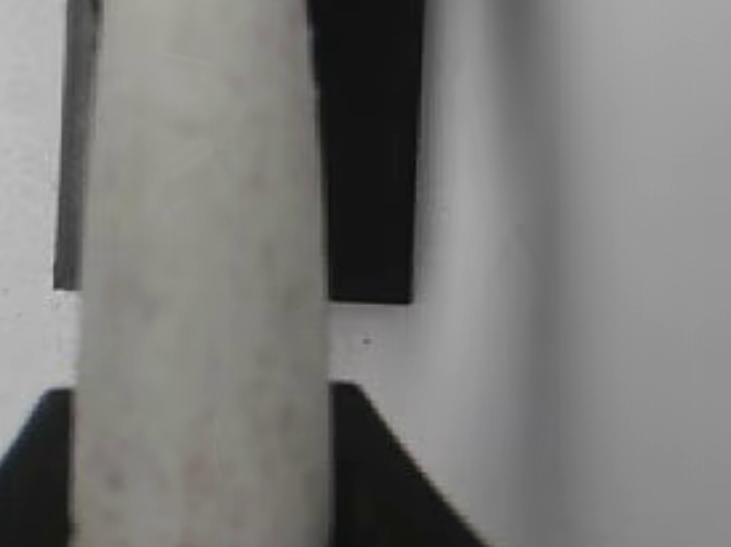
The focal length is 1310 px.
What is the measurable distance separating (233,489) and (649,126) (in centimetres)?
21.8

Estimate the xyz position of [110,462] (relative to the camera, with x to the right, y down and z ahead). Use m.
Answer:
(-0.017, 0.013, 0.088)

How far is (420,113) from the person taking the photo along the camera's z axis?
28.8cm

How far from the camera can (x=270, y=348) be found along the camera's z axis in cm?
8.9

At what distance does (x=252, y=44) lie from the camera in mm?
91

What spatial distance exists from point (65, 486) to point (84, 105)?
0.651ft

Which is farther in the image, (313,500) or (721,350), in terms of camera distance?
(721,350)

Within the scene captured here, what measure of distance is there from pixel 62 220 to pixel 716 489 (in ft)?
0.50

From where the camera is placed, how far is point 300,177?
9.2cm

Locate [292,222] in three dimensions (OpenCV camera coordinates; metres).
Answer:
(-0.005, -0.004, 0.091)

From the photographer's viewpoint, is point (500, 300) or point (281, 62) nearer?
point (281, 62)

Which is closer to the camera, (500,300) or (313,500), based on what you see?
(313,500)

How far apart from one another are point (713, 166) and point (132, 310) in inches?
8.72

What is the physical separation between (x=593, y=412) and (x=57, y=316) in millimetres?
119

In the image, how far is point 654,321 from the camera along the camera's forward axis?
0.29m

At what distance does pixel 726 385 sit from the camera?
11.48 inches

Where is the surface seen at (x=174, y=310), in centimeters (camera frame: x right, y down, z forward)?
(-1.3, 0.3, 8.8)

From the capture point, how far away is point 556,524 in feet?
0.96

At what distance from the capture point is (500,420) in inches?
11.45

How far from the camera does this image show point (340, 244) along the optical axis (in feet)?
0.93

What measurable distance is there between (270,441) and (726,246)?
219 millimetres
